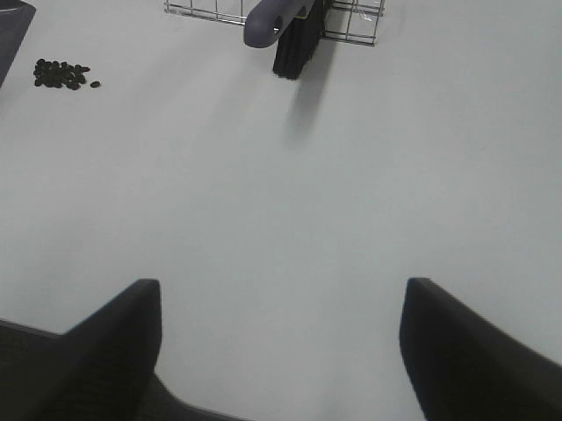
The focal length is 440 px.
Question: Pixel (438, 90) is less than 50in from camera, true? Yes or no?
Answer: yes

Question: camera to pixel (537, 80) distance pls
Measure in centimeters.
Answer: Estimated at 55.1cm.

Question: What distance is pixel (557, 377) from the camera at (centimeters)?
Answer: It's roughly 7.3cm from the lens.

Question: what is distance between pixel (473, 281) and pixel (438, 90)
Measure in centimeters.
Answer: About 25.2cm, straight-line.

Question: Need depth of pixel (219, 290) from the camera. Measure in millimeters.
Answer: 372mm, roughly.

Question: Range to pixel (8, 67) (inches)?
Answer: About 20.7in.

